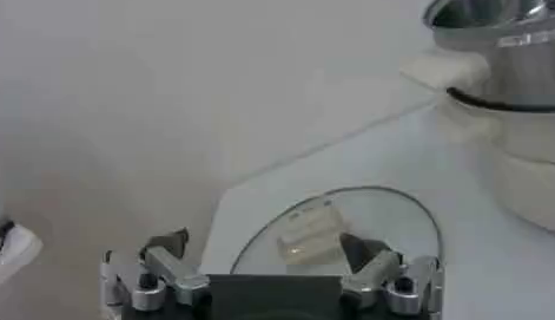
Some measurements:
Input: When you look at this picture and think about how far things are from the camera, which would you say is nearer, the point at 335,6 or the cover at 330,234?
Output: cover at 330,234
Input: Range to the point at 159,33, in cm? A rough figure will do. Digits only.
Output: 69
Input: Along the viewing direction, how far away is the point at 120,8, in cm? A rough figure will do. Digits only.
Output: 67
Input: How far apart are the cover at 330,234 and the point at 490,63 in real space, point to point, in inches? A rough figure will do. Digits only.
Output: 11
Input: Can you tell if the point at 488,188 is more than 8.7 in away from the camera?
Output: yes
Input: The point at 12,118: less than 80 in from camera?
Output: yes
